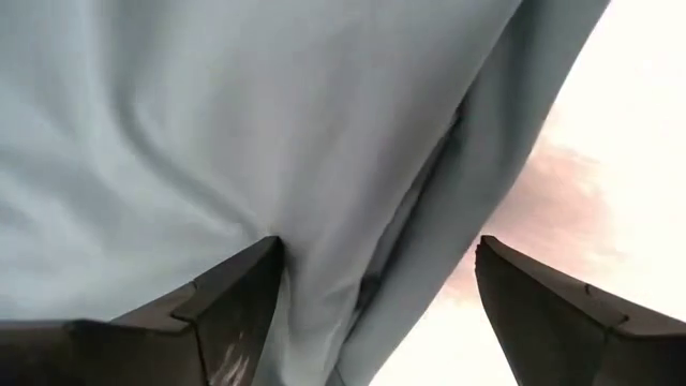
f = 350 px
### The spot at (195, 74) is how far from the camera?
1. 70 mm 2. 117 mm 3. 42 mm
2

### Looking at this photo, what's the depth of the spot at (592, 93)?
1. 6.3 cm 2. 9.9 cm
2

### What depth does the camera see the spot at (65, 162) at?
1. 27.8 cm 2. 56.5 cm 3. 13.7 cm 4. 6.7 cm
3

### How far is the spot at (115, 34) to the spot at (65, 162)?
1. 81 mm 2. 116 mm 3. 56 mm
3

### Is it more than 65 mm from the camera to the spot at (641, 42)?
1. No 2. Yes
2

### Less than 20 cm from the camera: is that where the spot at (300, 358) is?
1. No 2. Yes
2

